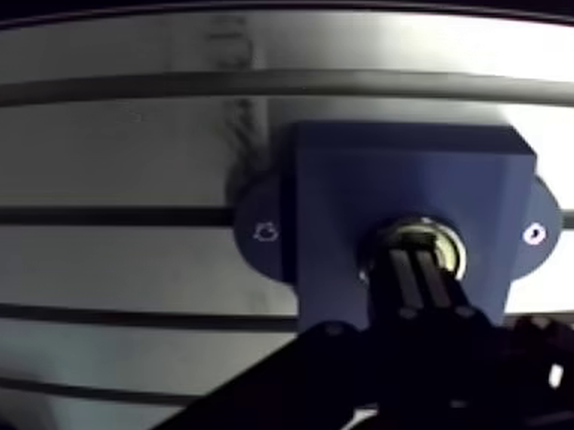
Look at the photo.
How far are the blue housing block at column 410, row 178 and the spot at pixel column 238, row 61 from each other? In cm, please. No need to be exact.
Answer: 7
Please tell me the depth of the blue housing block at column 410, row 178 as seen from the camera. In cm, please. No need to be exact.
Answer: 17
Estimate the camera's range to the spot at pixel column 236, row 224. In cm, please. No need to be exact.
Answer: 20
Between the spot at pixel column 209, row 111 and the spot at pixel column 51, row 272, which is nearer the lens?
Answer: spot at pixel column 209, row 111
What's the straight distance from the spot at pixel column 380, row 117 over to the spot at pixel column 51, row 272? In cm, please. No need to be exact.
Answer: 15
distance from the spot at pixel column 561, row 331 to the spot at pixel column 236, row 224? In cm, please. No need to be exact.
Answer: 11
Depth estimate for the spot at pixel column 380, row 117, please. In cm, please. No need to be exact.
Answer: 18
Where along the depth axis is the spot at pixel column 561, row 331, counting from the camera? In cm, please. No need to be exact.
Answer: 12
